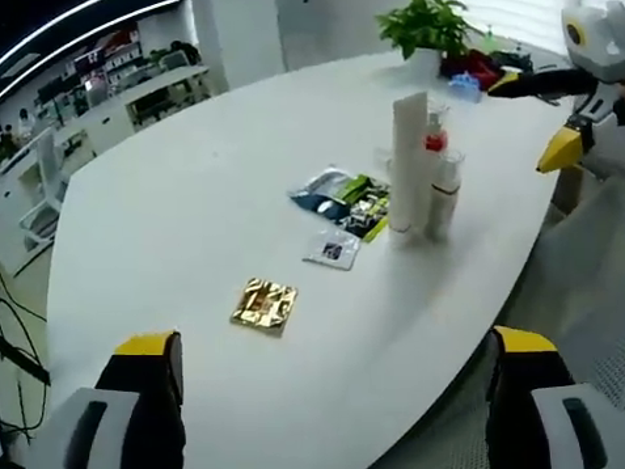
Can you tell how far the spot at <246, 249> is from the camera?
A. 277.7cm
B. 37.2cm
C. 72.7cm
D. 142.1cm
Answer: B. 37.2cm
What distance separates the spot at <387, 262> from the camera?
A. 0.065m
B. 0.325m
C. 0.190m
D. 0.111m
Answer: B. 0.325m
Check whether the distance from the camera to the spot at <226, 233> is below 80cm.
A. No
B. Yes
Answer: B. Yes
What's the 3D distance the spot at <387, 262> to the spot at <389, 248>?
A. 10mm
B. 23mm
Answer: B. 23mm
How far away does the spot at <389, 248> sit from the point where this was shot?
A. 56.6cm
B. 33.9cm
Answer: B. 33.9cm
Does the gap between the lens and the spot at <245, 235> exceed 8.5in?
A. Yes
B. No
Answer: A. Yes
